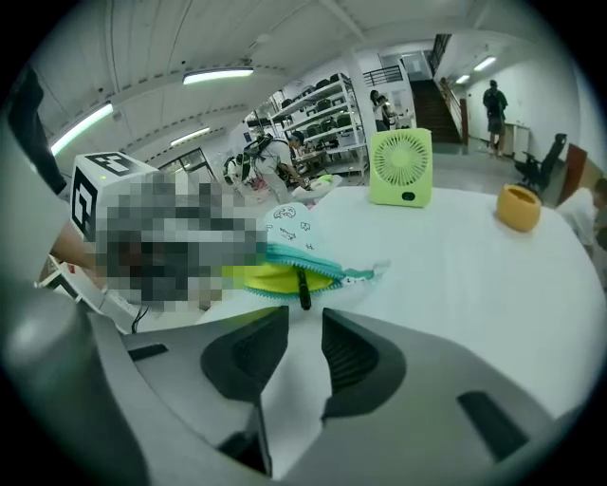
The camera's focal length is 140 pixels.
The depth of pixel (314,339) is 14 centimeters.
The depth of pixel (346,294) is 17 centimeters.
The depth of pixel (405,290) is 14 centimeters.
The depth of pixel (398,150) is 24 centimeters.
